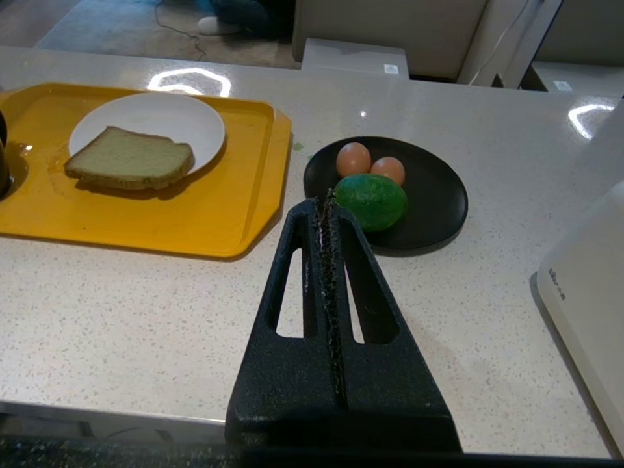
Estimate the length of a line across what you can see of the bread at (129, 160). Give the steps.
Real size ≈ 14.1 cm
Edges: (79, 150), (187, 172)
Size in pixels = √((187 - 79)² + (172 - 150)²) = 110 px
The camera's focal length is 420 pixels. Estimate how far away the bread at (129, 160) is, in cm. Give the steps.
Distance = focal length × real size / size in pixels = 420 × 14.1 / 110 = 53.8 cm
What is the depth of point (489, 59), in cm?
183.9
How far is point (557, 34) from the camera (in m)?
1.978
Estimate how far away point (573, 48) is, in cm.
202.8
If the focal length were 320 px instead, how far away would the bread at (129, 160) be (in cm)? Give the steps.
Distance = focal length × real size / size in pixels = 320 × 14.1 / 110 = 41.0 cm
